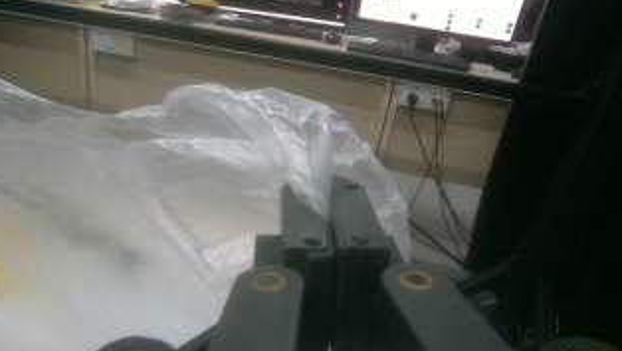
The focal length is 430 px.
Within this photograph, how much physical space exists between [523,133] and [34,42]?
1.774 metres

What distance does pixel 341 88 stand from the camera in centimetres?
163.6

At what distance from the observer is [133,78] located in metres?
1.663

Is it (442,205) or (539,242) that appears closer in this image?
(539,242)

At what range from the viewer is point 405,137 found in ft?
5.529

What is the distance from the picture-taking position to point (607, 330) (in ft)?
3.818

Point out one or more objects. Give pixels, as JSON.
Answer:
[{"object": "film", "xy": [60, 191]}]

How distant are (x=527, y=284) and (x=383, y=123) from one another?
2.419 ft

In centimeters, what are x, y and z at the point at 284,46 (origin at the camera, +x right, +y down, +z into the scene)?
(-8.0, -37.3, 125.2)

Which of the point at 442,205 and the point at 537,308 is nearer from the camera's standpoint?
the point at 537,308

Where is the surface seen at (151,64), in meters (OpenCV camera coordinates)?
(-0.619, -0.429, 1.632)

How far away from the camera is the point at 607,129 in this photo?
1.072 m

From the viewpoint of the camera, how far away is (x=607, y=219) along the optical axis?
1147 millimetres

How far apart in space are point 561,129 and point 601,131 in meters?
0.103

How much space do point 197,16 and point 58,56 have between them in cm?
57.5

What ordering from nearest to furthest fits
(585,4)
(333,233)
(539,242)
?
(333,233) → (585,4) → (539,242)

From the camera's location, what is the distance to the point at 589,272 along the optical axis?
1.189 meters

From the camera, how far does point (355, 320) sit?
81 mm
